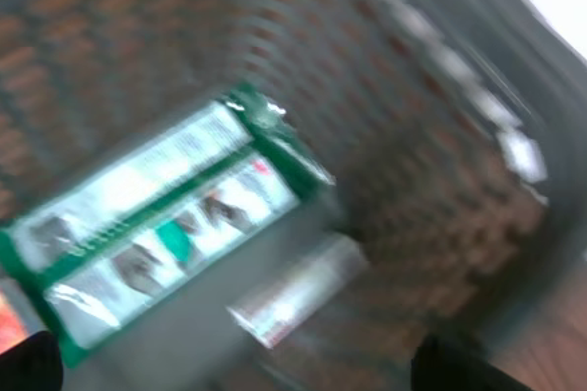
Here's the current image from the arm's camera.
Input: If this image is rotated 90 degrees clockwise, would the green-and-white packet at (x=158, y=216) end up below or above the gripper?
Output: above
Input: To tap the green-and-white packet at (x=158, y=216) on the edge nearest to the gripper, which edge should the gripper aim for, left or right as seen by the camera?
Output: right
